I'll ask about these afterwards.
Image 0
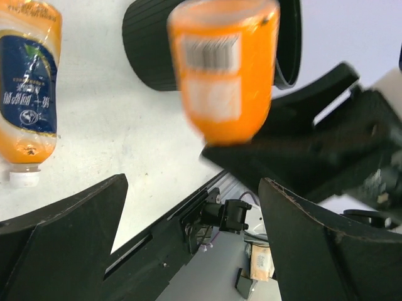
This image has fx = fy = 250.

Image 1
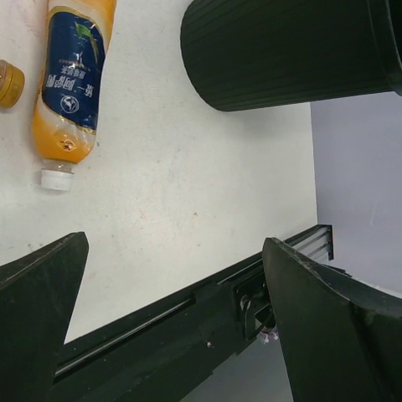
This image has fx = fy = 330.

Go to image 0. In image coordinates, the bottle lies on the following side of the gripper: left.
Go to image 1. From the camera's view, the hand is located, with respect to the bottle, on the right.
